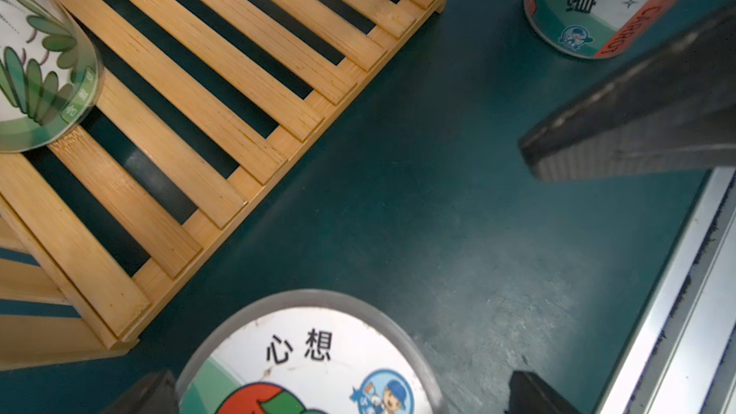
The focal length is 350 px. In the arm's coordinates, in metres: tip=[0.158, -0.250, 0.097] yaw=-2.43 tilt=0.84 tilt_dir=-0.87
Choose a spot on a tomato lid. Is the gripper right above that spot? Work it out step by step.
Tomato lid: at (309, 387)
Going straight down, the gripper lands at: (341, 381)
Gap right in the image ≈ -0.009 m
Gap up in the image ≈ -0.001 m
Image right, in the arm's axes = (cos(yaw), sin(yaw)) = (cos(-2.43), sin(-2.43)) = (-0.757, -0.653)
Image up, in the arm's axes = (-sin(yaw), cos(yaw)) = (0.653, -0.757)
Move = gap right × image right + gap up × image up = -0.009 × (-0.757, -0.653) + (-0.001) × (0.653, -0.757) = (0.006, 0.007) m
New position = tip + move = (0.158, -0.250) + (0.006, 0.007) = (0.164, -0.243) m
Distance to move = √(0.006² + 0.007²) = 0.009 m
Lined up (within 0.02 m)? 0.009 < 0.02, so yes
